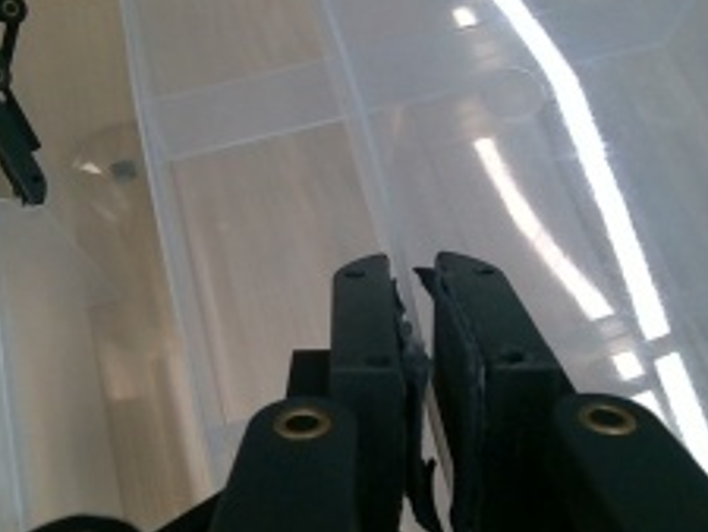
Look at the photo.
[request] closest to cam between pixel <149, 369> and pixel <599, 439>?
[reply] Pixel <599, 439>.
[request] closest to cam between pixel <70, 379> and pixel <473, 489>?
[reply] Pixel <473, 489>.
[request] closest to cam between pixel <77, 473> and pixel <577, 508>?
[reply] Pixel <577, 508>.
[request] How far from the camera would you say pixel <646, 451> is?
[reply] 6.4 cm.
